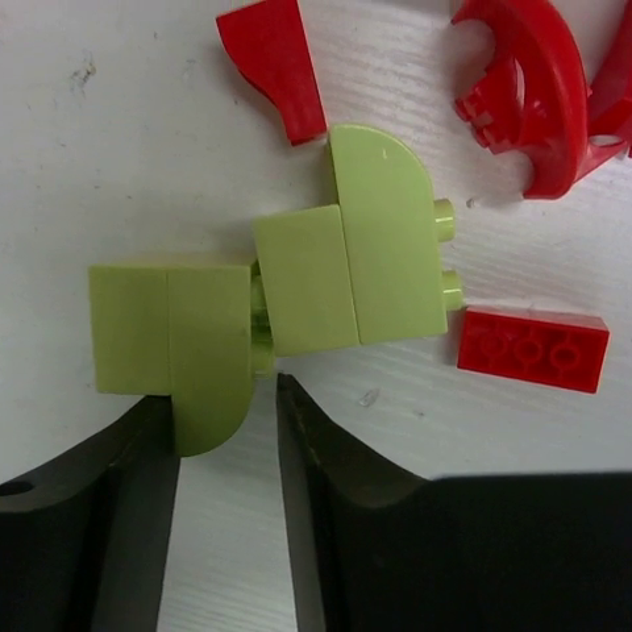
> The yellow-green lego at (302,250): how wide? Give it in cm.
1.9
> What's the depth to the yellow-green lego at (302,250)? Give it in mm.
113
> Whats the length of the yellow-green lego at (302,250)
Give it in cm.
3.1
